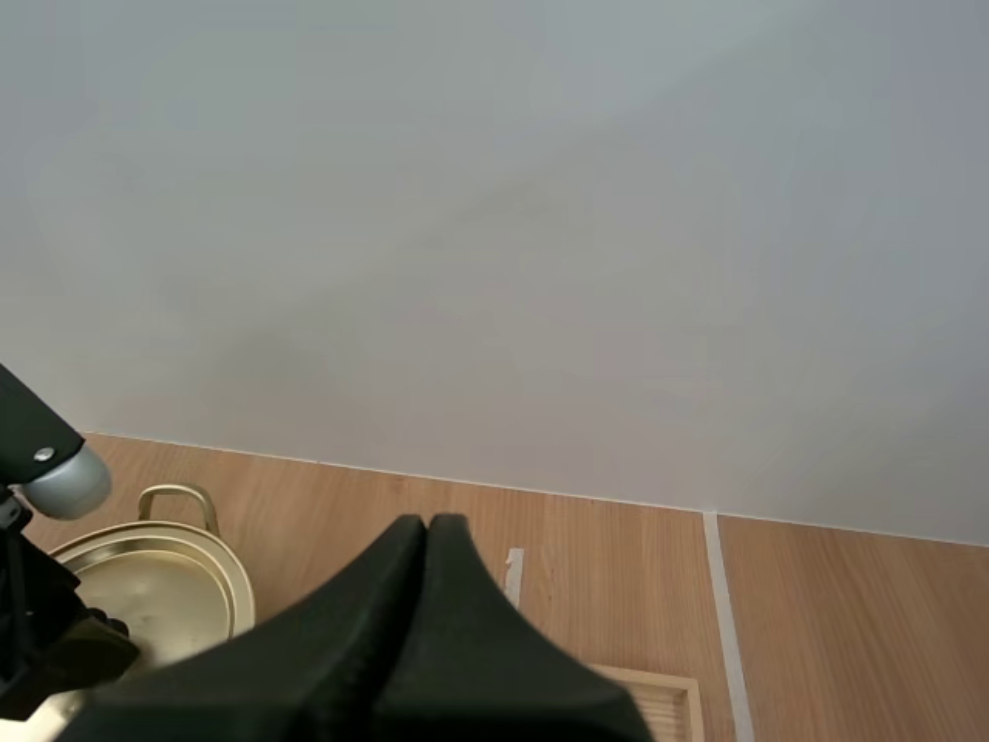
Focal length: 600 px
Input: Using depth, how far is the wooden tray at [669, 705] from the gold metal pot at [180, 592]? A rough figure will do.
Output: About 33 cm.
